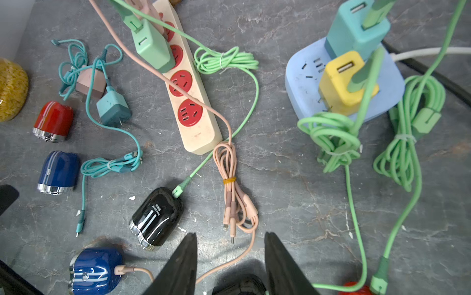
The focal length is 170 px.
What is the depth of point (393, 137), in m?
0.181
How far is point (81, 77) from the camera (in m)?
0.298
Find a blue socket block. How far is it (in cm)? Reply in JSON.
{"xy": [303, 84], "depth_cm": 18.6}
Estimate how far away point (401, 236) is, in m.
0.167
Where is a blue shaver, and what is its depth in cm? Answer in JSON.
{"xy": [95, 271], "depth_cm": 22.5}
